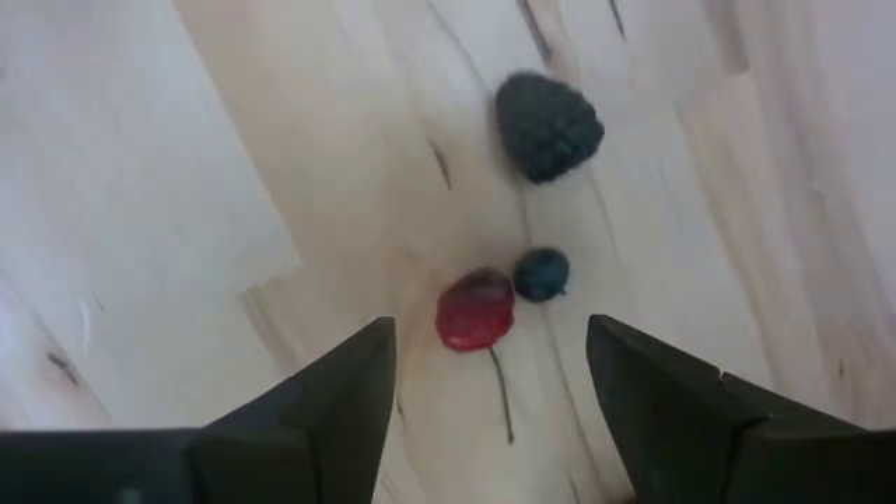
Per the wrist feed, pointing the jaws at the dark round fruit located at (549, 125) needs a move up.
Counting only the direction the gripper points, the dark round fruit located at (549, 125) is ahead of the jaw tips by 1.4 centimeters.
In the photo, the dark round fruit located at (549, 125) is found to the right of the gripper.
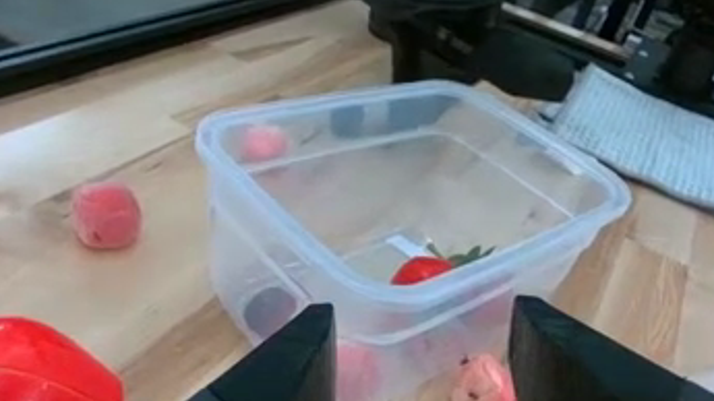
Per the wrist feed, pointing the jaws at the red pepper located at (17, 399) needs a move down.
Counting only the direction the gripper points, the red pepper located at (17, 399) is ahead of the jaw tips by 5.8 centimeters.
In the photo, the red pepper located at (17, 399) is found to the left of the gripper.
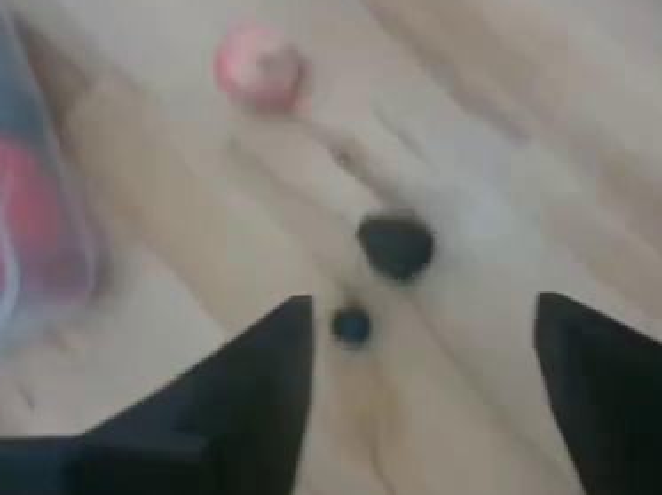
Per the wrist feed, pointing the jaws at the small dark blue berry located at (352, 325) needs a move down.
Counting only the direction the gripper points, the small dark blue berry located at (352, 325) is ahead of the jaw tips by 8.1 centimeters.
In the photo, the pink berry located at (260, 62) is found to the left of the gripper.
